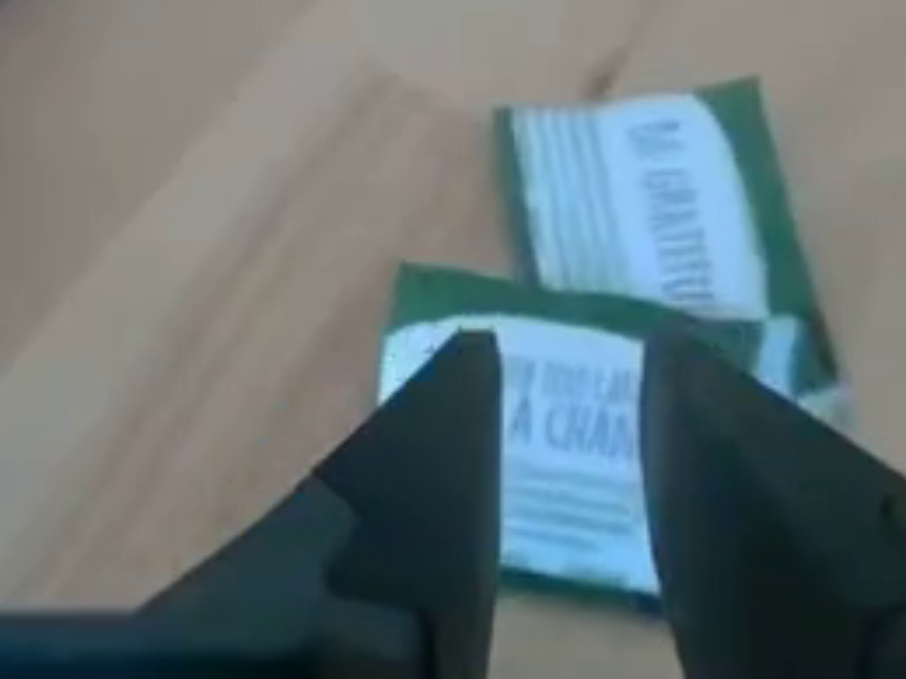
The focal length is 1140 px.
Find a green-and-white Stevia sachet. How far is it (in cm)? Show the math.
Position in the image: (575, 519)
Edges: (525, 578), (582, 294)
Size in pixels = √((582 − 525)² + (578 − 294)²) = 290 px
Actual size ≈ 3.7 cm
Distance from the camera = focal length × actual size / size in pixels = 1140 × 3.7 / 290 = 14.5 cm
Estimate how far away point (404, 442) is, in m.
0.082
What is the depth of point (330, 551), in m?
0.066
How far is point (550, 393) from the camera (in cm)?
14.3
